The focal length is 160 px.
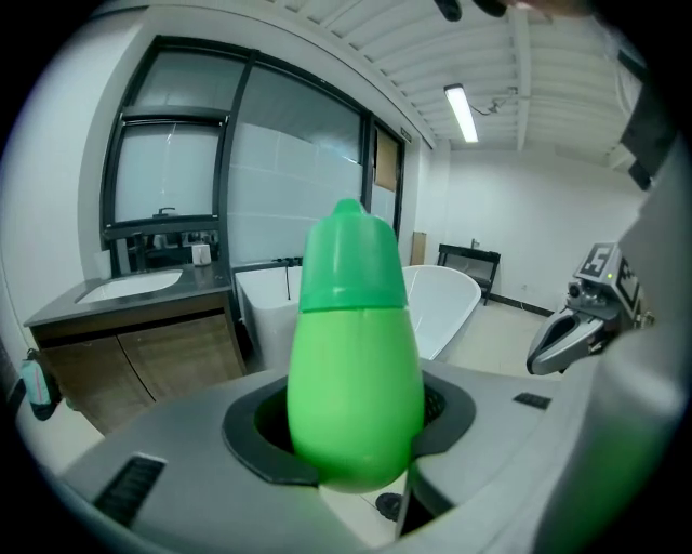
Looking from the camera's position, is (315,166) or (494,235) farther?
(494,235)

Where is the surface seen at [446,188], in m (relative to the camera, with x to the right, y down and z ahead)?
(1.791, -1.535, 2.474)

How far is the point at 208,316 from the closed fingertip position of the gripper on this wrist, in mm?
494

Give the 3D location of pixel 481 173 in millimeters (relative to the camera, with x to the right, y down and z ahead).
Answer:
(2340, -1739, 2071)

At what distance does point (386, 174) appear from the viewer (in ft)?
7.107

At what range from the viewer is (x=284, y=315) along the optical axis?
731 mm

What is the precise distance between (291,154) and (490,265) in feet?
10.930

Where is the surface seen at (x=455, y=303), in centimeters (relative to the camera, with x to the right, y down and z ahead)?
(81.7, 22.0, 107.7)

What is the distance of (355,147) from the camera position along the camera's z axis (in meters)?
1.721

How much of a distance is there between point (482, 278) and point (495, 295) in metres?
0.419

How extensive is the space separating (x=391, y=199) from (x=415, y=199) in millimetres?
384

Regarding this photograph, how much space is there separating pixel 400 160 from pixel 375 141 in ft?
2.168

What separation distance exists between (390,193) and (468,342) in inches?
88.92

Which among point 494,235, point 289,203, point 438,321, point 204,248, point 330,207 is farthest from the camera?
point 494,235

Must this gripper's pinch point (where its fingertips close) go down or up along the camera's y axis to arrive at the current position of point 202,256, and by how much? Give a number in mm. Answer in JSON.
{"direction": "up", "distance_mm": 130}

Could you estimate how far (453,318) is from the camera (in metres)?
1.065

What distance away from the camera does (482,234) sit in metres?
2.315

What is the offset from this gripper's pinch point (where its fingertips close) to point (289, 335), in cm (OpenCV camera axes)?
(-29.7, 26.1, 66.3)

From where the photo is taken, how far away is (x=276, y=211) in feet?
4.332

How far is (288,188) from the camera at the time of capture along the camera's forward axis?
1.332 metres

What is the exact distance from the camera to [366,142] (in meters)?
1.763

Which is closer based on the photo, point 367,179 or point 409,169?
point 367,179

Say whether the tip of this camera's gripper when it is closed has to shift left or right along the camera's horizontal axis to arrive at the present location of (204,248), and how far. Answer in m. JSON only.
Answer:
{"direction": "left", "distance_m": 0.649}

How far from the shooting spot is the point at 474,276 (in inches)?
99.58

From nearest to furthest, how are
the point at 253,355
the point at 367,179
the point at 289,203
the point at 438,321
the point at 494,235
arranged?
the point at 253,355
the point at 438,321
the point at 289,203
the point at 367,179
the point at 494,235

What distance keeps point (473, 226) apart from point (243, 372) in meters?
3.454
